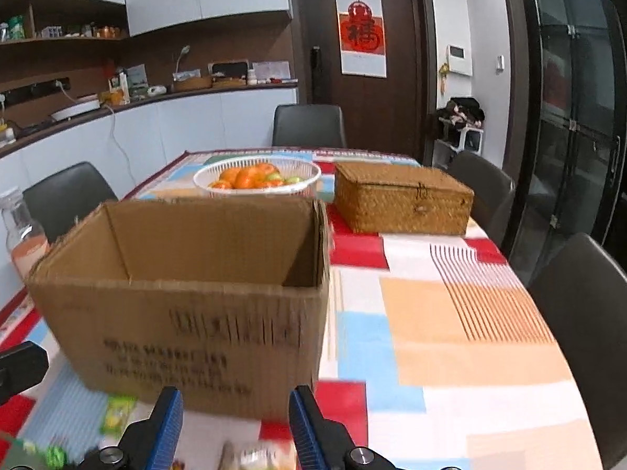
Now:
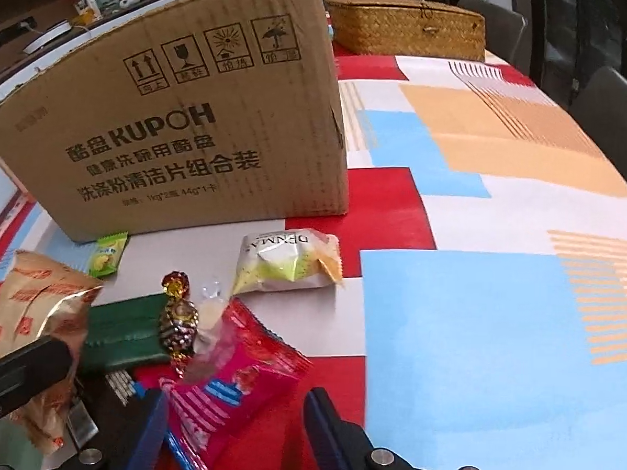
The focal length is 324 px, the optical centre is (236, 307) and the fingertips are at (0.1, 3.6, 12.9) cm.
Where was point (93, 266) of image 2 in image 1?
[106, 425]
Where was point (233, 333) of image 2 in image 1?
out of view
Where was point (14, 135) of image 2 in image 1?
[60, 311]
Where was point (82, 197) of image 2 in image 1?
[106, 369]
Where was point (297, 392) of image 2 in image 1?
out of view
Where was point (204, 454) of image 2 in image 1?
out of view
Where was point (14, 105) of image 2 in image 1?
[65, 291]
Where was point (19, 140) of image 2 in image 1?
[62, 314]
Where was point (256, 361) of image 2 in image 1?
out of view
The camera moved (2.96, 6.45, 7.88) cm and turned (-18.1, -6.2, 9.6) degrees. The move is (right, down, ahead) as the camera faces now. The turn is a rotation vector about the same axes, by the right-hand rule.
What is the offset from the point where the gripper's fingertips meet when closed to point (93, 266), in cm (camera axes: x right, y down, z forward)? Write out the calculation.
Match in image 1: (106, 425)
Lens distortion: significant, but it mostly cancels in the depth
Without the rotation = (106, 425) rotated by (18.1, 6.2, -9.6) degrees = (163, 331)
Parallax in x = 163 - 93 = 70 px
Pixels from centre = 163 - 236 = -73 px
Depth = (focal length × move right - pixels from centre × move ahead) / parallax = (324 × 2.96 - (-73) × 7.88) / 70 = (959.04 - (-575.24)) / 70 = 1534.28 / 70 = 21.9 cm
Right of the camera ≈ -10.4 cm
Down from the camera ≈ -3.0 cm
Offset = (right, down, depth) - fingertips = (-10.4, -3.0, 21.9) - (0.1, 3.6, 12.9) = (-10.5, -6.6, 9.0) cm
Would closing now pinch that exact spot? no
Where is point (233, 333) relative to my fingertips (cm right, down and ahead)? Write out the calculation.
Match in image 1: out of view, so can't triangulate
Depth ≈ 15.2 cm
Right of the camera = (x - centre x) × depth / focal length = (233 - 236) × 15.2 / 324 = -0.1 cm
Down from the camera = (y - centre y) × depth / focal length = (333 - 307) × 15.2 / 324 = 1.2 cm
Offset = (right, down, depth) - fingertips = (-0.1, 1.2, 15.2) - (0.1, 3.6, 12.9) = (-0.2, -2.4, 2.3) cm
Would closing now pinch that exact spot? no
